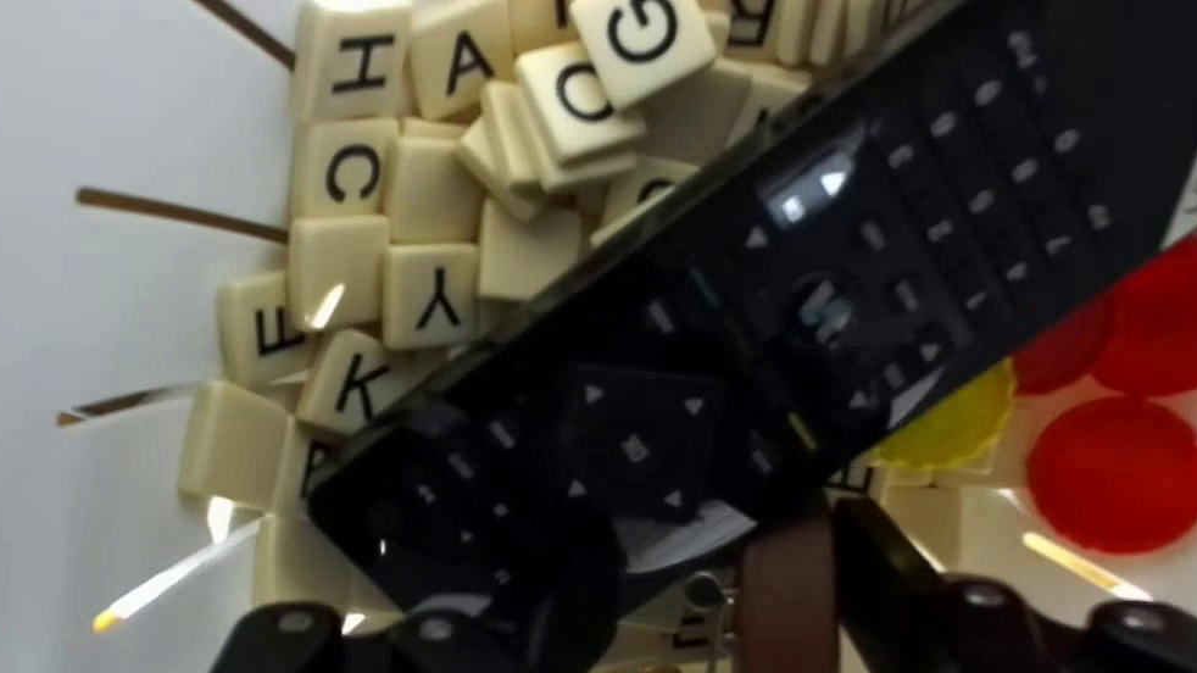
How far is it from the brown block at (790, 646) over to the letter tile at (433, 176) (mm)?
101
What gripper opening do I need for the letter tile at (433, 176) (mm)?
17
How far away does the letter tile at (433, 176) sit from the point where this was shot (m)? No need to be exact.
0.16
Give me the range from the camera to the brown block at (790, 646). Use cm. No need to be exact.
15
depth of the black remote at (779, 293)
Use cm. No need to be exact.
14
